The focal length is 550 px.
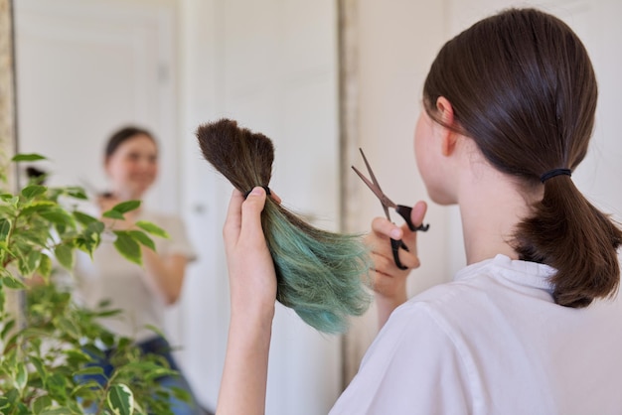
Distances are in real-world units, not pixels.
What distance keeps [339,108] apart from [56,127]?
68 centimetres

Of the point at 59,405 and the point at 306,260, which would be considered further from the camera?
the point at 59,405

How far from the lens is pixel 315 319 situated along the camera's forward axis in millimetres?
623

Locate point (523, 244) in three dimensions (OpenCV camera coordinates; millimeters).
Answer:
(240, 42, 617)

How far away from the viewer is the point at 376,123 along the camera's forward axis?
141 centimetres

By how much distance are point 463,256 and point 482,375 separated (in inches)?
32.0

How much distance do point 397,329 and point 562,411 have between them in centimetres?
20

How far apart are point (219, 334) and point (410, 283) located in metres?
0.50

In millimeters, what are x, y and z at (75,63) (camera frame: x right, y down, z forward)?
(-496, -304, 1146)

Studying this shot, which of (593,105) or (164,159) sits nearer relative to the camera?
(593,105)

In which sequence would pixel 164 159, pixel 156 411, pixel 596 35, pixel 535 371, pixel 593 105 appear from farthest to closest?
pixel 164 159 → pixel 596 35 → pixel 156 411 → pixel 593 105 → pixel 535 371

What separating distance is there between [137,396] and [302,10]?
1.00 meters

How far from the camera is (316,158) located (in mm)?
1415

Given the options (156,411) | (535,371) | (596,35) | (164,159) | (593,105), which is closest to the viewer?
(535,371)

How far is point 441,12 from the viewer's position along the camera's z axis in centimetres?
133

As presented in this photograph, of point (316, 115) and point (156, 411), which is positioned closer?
point (156, 411)

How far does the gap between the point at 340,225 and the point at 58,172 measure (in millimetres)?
689

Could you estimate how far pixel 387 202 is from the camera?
81 centimetres

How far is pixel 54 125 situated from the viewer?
1.14m

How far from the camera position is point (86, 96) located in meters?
1.16

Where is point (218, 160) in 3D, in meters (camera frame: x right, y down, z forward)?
(-0.10, -0.05, 0.61)

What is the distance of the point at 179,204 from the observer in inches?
48.6

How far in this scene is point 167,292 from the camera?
1.22 meters
